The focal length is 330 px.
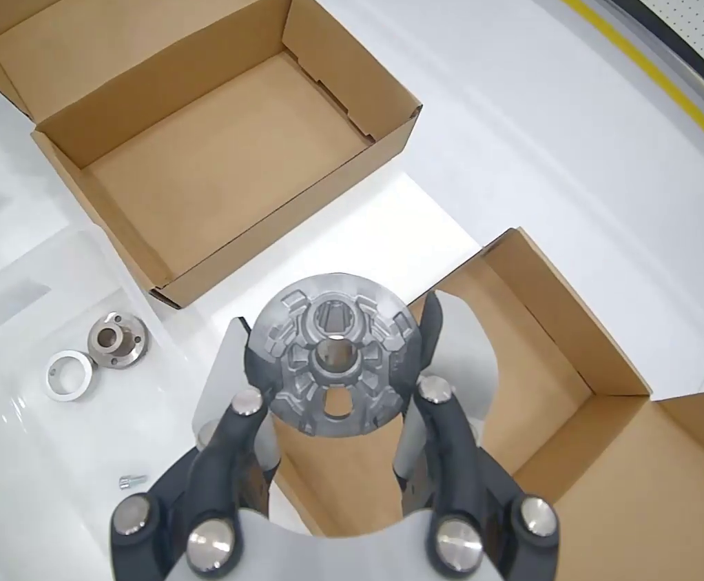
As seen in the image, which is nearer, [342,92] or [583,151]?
[342,92]

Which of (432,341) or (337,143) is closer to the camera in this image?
(432,341)

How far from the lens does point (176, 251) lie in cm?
35.0

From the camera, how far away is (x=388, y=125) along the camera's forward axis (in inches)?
15.15

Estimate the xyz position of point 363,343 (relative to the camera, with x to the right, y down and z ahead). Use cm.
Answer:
(0.3, 1.8, 10.8)

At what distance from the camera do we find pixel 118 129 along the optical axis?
358mm

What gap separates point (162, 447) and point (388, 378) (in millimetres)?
296

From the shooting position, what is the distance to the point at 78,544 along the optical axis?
271 mm

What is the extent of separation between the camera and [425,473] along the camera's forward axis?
76 mm

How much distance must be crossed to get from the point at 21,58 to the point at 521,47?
5.288 ft

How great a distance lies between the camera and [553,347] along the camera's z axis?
0.371 metres

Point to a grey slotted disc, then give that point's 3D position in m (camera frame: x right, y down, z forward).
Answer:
[333, 381], at (-0.007, 0.030, 0.107)

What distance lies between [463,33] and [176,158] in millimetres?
1413

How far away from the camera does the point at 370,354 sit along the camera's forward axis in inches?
4.27

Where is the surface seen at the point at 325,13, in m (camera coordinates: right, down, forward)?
(-0.031, -0.306, 0.361)

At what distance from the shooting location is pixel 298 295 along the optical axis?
110 mm

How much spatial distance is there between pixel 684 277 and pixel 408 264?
140.3 cm

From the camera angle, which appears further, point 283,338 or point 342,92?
point 342,92
